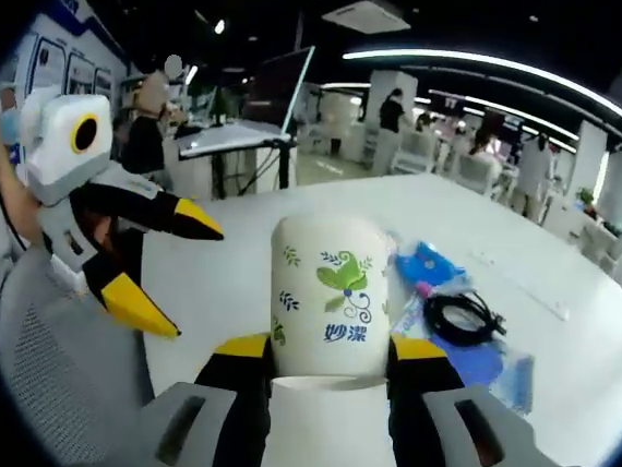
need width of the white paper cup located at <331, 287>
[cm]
About 5.1 centimeters.
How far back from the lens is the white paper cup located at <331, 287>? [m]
About 0.090 meters.
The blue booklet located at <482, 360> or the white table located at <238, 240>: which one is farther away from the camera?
The white table.
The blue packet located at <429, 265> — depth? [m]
About 0.336 meters.
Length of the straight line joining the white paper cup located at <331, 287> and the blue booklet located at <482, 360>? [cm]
About 25.1 centimeters.
